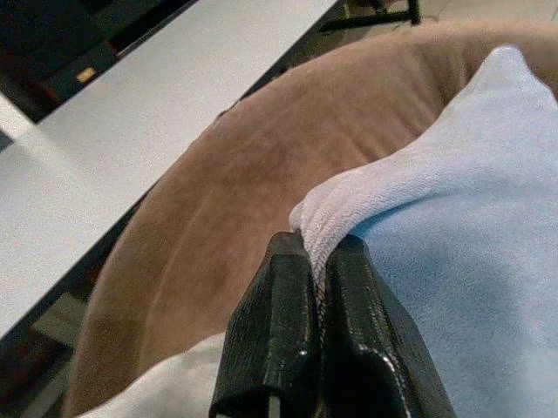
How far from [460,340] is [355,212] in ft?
0.16

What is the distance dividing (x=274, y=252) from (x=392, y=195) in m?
0.04

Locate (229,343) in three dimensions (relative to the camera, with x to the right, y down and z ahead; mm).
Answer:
(-10, 25, 65)

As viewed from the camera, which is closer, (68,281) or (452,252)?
(452,252)

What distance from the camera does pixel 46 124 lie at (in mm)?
922

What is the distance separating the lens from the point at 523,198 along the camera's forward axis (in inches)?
4.55

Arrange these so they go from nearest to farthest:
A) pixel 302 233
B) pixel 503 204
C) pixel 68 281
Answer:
pixel 302 233 → pixel 503 204 → pixel 68 281

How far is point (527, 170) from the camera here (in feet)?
0.40

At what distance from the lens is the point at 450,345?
9.7 cm

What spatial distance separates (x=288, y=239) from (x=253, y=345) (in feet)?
0.09

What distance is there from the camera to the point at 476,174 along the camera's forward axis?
11.2 centimetres

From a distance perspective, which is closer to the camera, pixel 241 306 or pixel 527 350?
pixel 241 306

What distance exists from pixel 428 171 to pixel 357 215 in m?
0.03

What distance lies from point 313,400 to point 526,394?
65 millimetres

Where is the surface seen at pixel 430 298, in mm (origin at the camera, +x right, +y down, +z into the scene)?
(41, 25, 100)

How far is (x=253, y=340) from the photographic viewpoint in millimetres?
61

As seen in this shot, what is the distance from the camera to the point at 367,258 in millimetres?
77

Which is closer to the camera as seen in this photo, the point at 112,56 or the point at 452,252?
the point at 452,252

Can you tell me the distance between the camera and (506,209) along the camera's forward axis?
0.366 feet

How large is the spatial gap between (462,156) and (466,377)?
67 mm

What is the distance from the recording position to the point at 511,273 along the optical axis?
0.334 ft

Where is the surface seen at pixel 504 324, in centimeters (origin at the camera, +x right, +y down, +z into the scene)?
(6.1, 3.2, 9.7)

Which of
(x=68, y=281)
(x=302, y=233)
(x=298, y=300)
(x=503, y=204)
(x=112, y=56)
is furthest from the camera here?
(x=112, y=56)
